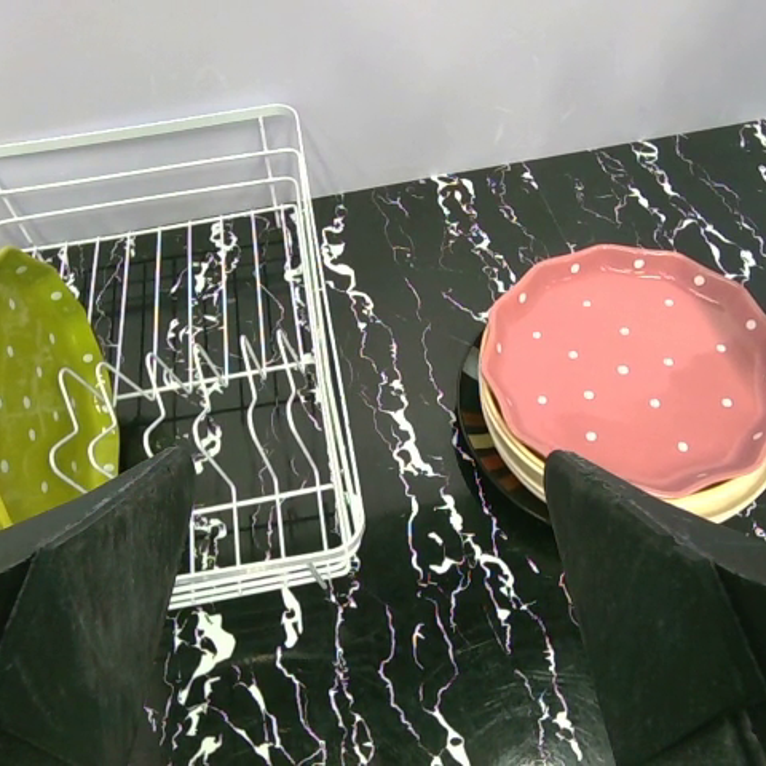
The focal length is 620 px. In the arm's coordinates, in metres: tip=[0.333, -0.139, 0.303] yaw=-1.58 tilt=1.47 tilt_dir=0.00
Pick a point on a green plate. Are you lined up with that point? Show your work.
Green plate: pixel (8, 327)
Going straight down, the gripper lands at: (396, 682)
Error right in the picture ≈ -0.234 m
Error up in the picture ≈ 0.173 m
Picture right, in the arm's axes = (cos(yaw), sin(yaw)) = (cos(-1.58), sin(-1.58)) = (-0.009, -1.000)
Picture up, in the arm's axes = (-sin(yaw), cos(yaw)) = (1.000, -0.009)
Move = error right × picture right + error up × picture up = -0.234 × (-0.009, -1.000) + 0.173 × (1.000, -0.009) = (0.175, 0.232) m
New position = tip + move = (0.333, -0.139) + (0.175, 0.232) = (0.508, 0.093) m
Length of the move = √(0.175² + 0.232²) = 0.291 m
Lined up (within 0.02 m)? 0.291 ≥ 0.02, so no
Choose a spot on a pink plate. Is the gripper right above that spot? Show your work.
Pink plate: pixel (626, 355)
Going straight down, the gripper lands at: (396, 682)
Error right in the picture ≈ 0.159 m
Error up in the picture ≈ 0.193 m
Picture right, in the arm's axes = (cos(yaw), sin(yaw)) = (cos(-1.58), sin(-1.58)) = (-0.009, -1.000)
Picture up, in the arm's axes = (-sin(yaw), cos(yaw)) = (1.000, -0.009)
Move = error right × picture right + error up × picture up = 0.159 × (-0.009, -1.000) + 0.193 × (1.000, -0.009) = (0.192, -0.161) m
New position = tip + move = (0.333, -0.139) + (0.192, -0.161) = (0.525, -0.300) m
Length of the move = √(0.192² + (-0.161)²) = 0.251 m
Lined up (within 0.02 m)? 0.251 ≥ 0.02, so no
